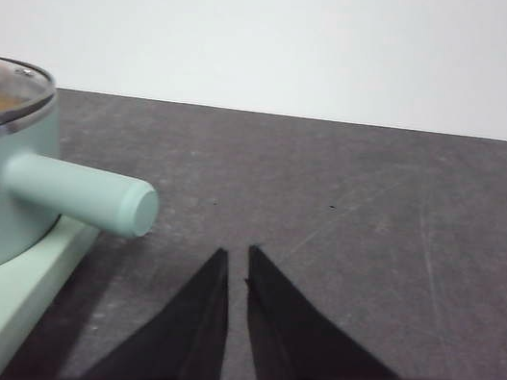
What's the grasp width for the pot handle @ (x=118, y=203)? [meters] ~0.028 m
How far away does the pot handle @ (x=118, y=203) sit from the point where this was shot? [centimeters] ~21.6 cm
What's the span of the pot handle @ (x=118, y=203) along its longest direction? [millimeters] ~87 mm
